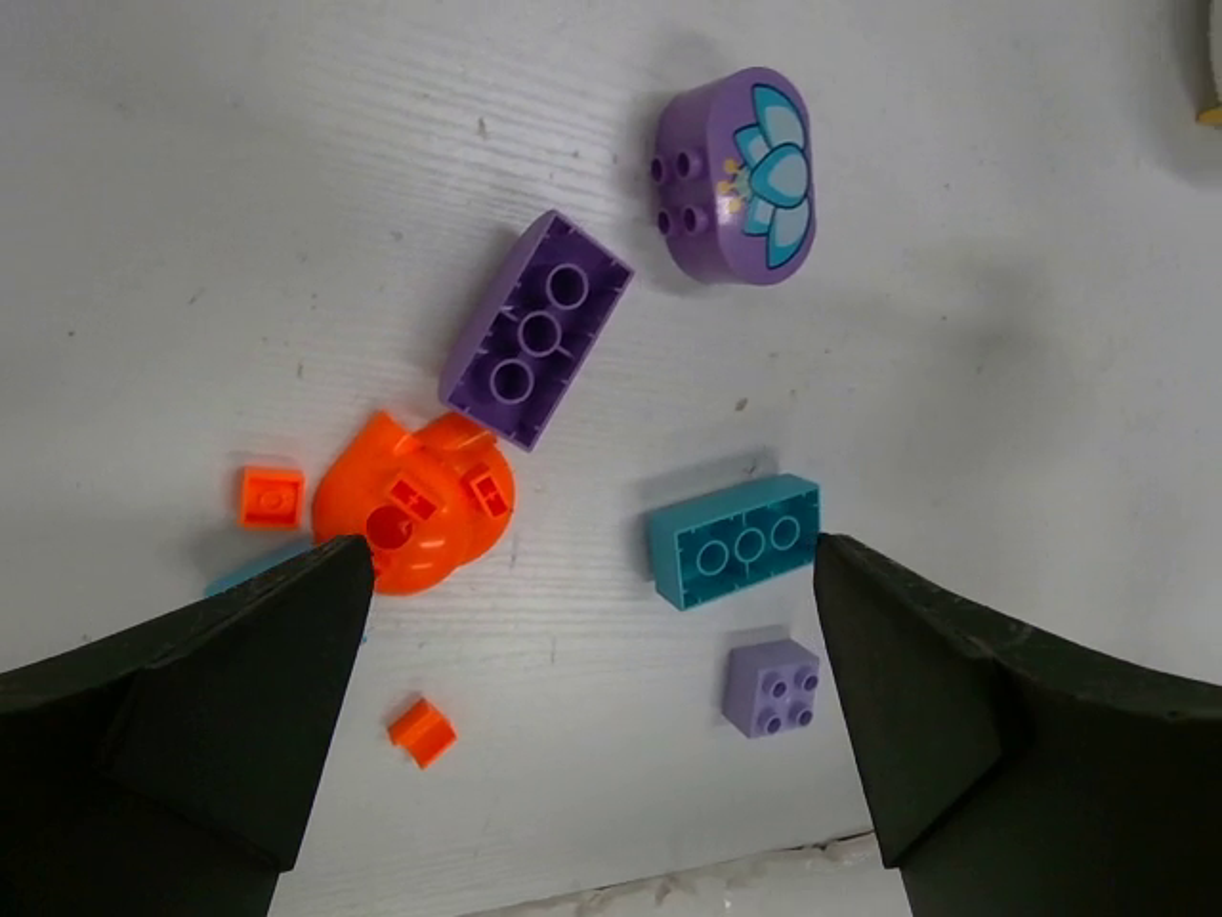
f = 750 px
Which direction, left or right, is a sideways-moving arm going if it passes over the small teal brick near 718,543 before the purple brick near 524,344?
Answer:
Left.
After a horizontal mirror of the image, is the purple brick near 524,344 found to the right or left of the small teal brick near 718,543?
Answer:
Right.
